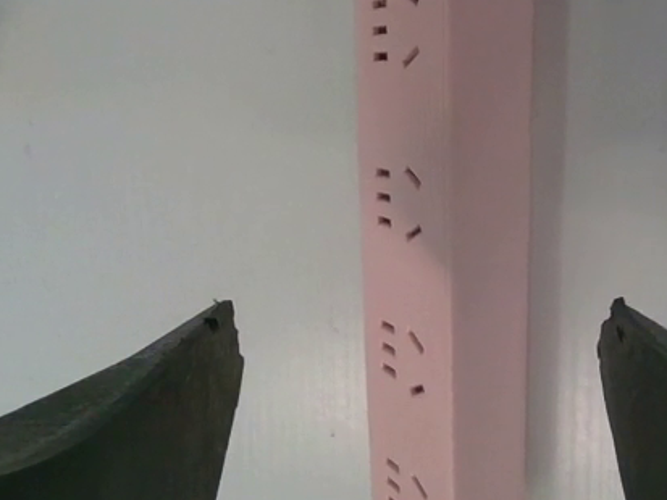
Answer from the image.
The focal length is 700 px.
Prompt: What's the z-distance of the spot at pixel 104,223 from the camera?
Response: 27.8cm.

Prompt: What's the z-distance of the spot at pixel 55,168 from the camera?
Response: 28.4cm.

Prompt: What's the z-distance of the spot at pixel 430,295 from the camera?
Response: 17.2cm.

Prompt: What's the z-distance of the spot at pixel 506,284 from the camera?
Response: 17.3cm.

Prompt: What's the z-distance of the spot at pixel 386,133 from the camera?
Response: 17.5cm.

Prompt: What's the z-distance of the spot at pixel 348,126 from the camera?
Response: 21.5cm.

